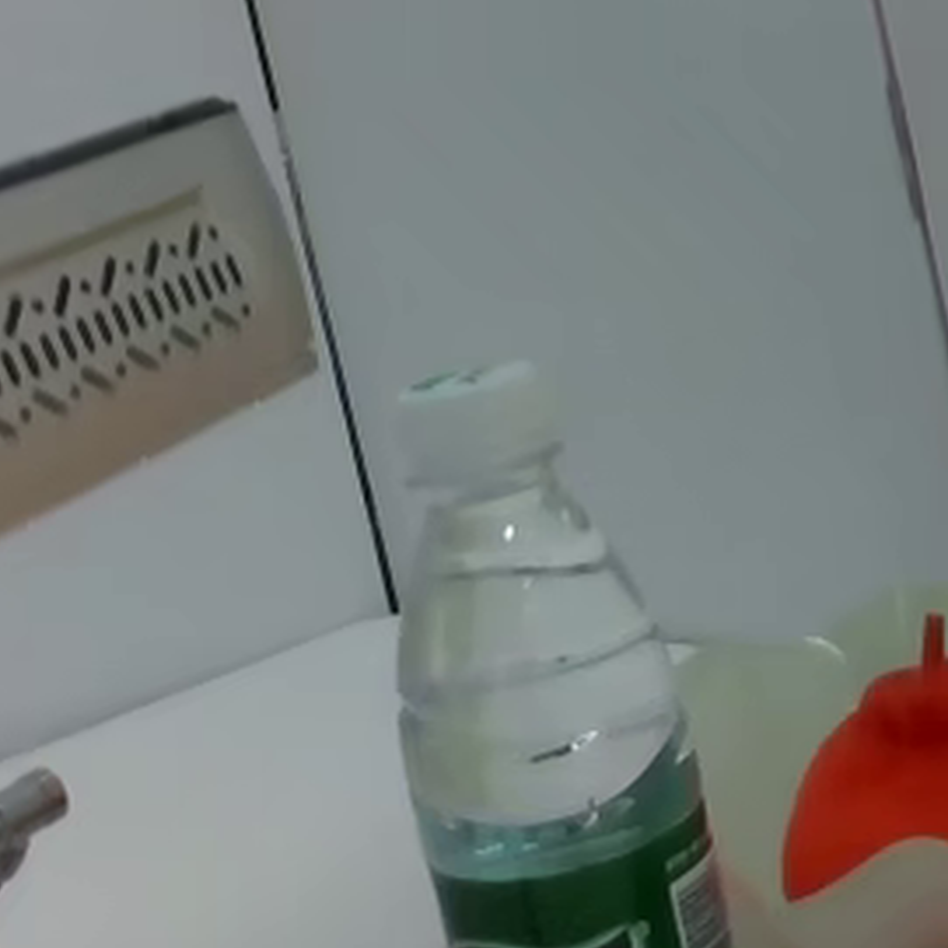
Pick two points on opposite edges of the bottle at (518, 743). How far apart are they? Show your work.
Actual size ≈ 5.8 cm
Endpoints: (405, 770), (681, 705)
Size in pixels = √((681 - 405)² + (770 - 705)²) = 284 px
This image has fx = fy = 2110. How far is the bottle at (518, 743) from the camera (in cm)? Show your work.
Depth = focal length · actual size / size in pixels = 2110 · 5.8 / 284 = 43.1 cm
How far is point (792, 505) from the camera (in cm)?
78.2
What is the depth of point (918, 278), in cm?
70.4
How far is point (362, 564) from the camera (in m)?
1.02
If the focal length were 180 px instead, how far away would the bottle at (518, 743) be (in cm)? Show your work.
Depth = focal length · actual size / size in pixels = 180 · 5.8 / 284 = 3.7 cm
